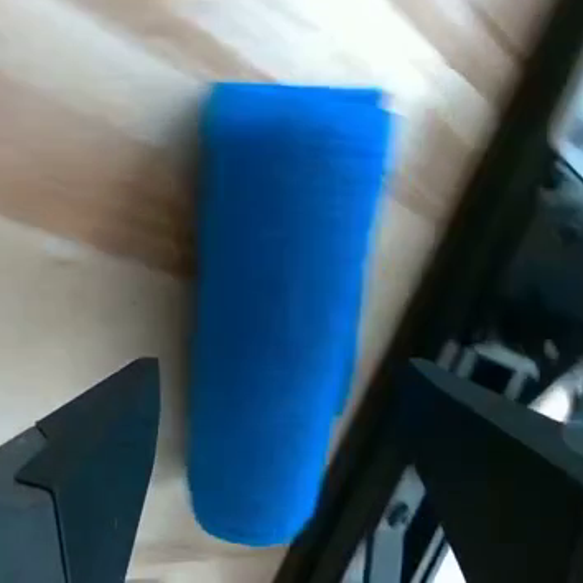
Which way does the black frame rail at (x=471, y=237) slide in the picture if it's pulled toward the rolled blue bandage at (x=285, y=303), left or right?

left

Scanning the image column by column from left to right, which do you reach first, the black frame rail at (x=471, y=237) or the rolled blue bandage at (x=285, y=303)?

the rolled blue bandage

